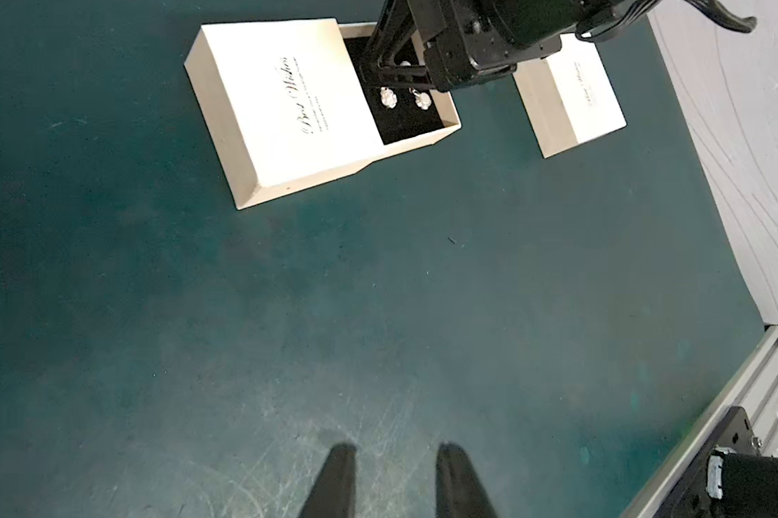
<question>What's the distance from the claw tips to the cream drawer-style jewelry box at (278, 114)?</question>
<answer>0.172 m</answer>
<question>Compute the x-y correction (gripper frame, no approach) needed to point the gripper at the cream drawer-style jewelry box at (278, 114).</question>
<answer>left 0.058 m, up 0.023 m</answer>
